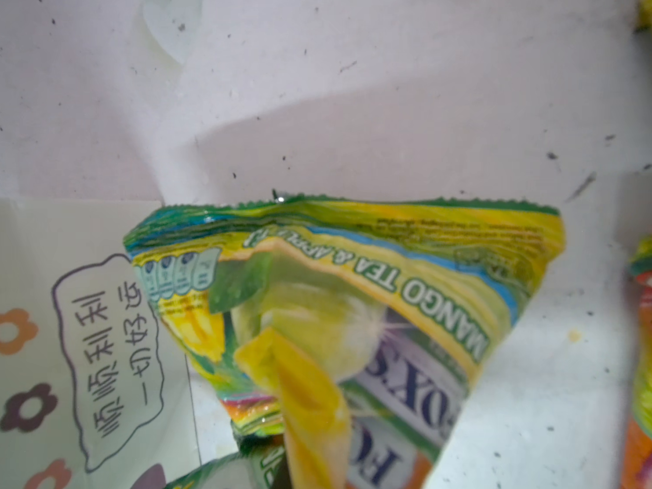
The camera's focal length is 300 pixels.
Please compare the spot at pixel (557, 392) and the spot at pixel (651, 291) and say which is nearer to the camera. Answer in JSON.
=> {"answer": "spot at pixel (651, 291)"}
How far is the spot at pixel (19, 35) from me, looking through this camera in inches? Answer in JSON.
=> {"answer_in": 6.8}
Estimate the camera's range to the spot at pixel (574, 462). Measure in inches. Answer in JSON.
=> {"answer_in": 4.2}
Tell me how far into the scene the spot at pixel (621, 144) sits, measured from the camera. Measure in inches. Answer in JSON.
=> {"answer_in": 3.8}
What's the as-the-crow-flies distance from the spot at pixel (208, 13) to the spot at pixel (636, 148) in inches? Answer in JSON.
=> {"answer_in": 6.7}
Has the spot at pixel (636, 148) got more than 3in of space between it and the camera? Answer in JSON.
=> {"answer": true}
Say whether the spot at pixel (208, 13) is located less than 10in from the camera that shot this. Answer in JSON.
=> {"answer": true}
